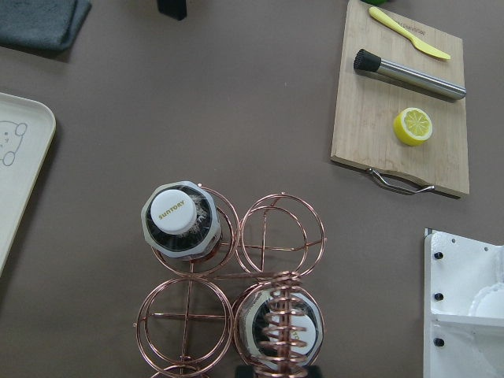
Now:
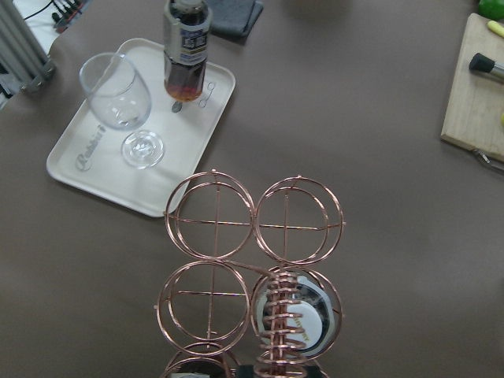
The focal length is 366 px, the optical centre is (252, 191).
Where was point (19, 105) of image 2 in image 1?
out of view
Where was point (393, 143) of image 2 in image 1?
[278, 175]
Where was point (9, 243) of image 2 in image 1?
out of view
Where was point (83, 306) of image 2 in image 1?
out of view
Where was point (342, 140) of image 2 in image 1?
[216, 181]
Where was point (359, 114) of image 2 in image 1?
[233, 142]
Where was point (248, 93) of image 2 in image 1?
[79, 132]
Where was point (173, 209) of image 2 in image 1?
out of view
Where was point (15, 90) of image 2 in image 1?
out of view
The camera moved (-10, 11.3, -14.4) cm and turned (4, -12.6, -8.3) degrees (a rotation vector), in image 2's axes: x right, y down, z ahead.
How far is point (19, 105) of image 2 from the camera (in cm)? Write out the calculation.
Same point in image 1: out of view, so can't triangulate
Depth ≈ 61.8 cm
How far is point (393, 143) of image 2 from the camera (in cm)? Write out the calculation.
Same point in image 1: (278, 175)
Lens distortion: small
Corrected for the turn = (278, 175) rotated by (-4, 12.6, 8.3) degrees = (362, 211)
Parallax in y = 211 − 143 = 68 px
Pixels from centre = 211 − 191 = 20 px
Depth = (focal length × move down − pixels from centre × move ahead) ÷ parallax = (366 × 11.3 − 20 × (-14.4)) ÷ 68 = (4135.8 − (-288)) ÷ 68 = 4423.8 ÷ 68 = 65.1 cm
